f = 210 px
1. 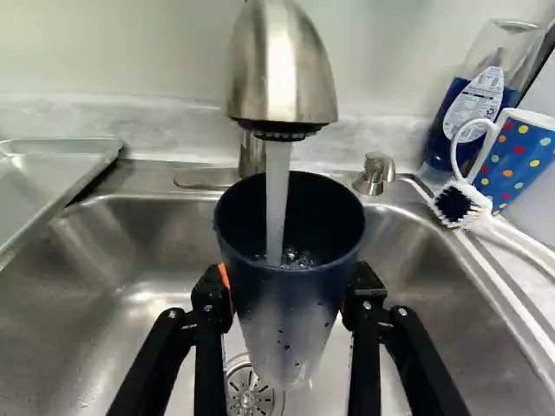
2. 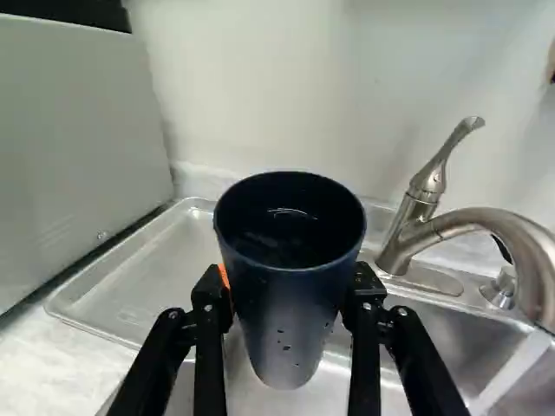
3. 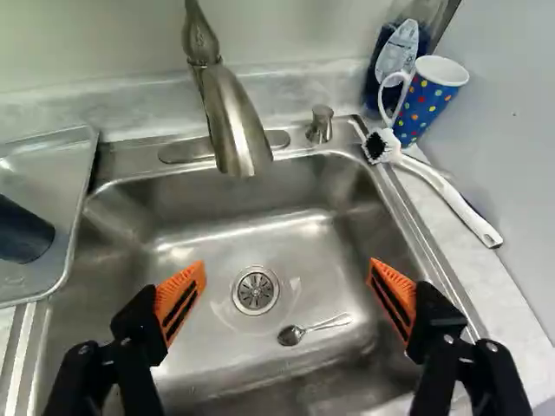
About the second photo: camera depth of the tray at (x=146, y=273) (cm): 34.0
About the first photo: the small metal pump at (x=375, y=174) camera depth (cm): 33.4
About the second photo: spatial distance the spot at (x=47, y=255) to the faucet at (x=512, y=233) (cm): 53.2
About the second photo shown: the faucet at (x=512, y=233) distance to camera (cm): 18.6
